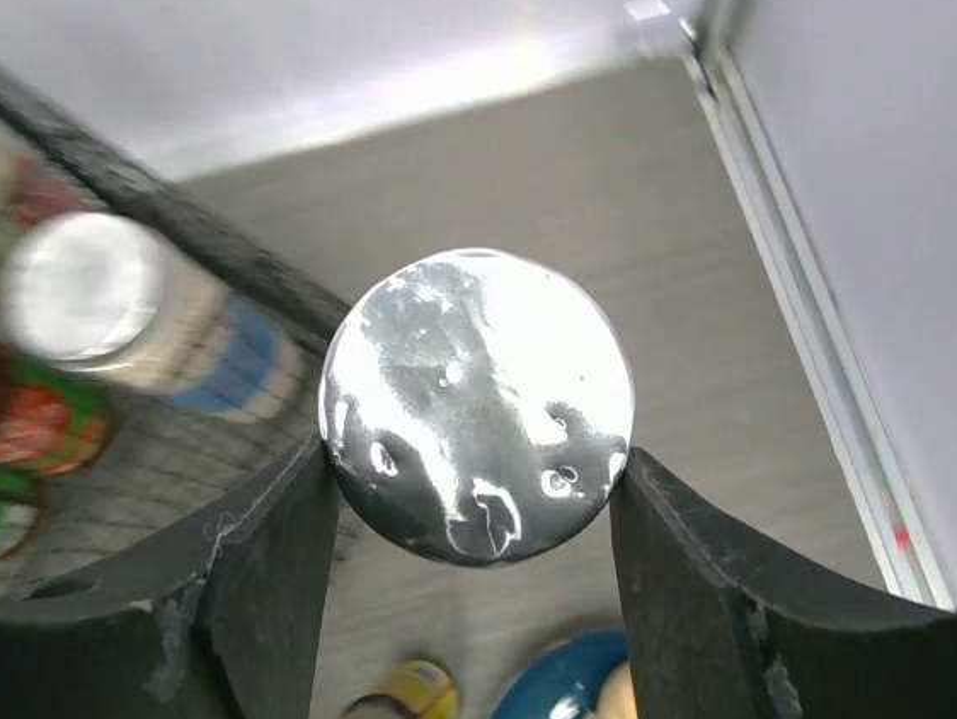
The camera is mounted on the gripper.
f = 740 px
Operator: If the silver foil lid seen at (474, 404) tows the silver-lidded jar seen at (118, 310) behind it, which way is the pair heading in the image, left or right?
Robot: right
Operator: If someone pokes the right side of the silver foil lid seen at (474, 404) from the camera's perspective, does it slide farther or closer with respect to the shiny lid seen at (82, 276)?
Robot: closer
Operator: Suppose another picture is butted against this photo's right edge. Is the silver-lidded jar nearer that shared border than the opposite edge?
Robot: no
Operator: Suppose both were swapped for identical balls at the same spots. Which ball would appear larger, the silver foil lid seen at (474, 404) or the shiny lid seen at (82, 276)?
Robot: the silver foil lid
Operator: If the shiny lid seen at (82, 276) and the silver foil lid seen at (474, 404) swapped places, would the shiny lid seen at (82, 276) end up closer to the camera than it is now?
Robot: yes
